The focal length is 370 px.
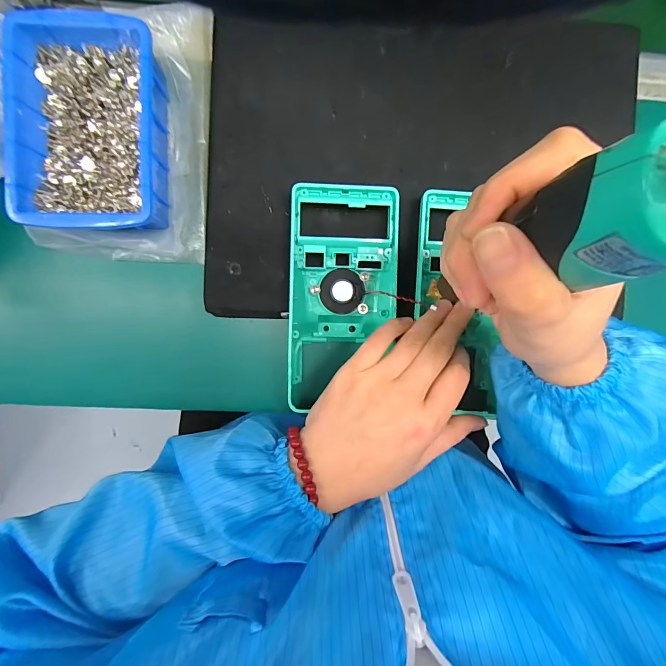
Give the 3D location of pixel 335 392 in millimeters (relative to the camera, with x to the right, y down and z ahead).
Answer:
(2, 40, 255)

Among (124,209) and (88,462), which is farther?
(88,462)

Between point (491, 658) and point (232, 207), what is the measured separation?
0.319 m

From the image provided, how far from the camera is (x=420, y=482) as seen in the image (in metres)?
0.277

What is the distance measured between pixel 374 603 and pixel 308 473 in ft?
0.255

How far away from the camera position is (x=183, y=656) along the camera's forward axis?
0.180m

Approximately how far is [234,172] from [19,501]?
1200 mm

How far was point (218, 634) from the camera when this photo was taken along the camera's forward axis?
0.191 m

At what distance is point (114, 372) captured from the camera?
331mm

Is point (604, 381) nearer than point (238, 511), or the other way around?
point (604, 381)

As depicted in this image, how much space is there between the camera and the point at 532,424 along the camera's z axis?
21.9 cm

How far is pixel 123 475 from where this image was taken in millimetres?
278

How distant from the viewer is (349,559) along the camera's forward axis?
8.93 inches

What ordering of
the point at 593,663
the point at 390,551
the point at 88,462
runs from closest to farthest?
the point at 593,663
the point at 390,551
the point at 88,462

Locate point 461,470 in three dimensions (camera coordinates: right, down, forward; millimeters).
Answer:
(94, 100, 272)

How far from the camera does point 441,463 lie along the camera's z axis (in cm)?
28.2

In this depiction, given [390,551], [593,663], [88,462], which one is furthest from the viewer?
[88,462]

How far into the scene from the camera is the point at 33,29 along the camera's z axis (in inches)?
9.76

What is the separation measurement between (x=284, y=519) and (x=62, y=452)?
3.498 ft

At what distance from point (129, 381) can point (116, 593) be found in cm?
15.8

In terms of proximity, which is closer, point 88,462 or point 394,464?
point 394,464

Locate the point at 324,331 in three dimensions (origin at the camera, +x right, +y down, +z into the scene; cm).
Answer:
(-0.7, -0.2, 30.9)

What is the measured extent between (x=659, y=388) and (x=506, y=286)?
138mm
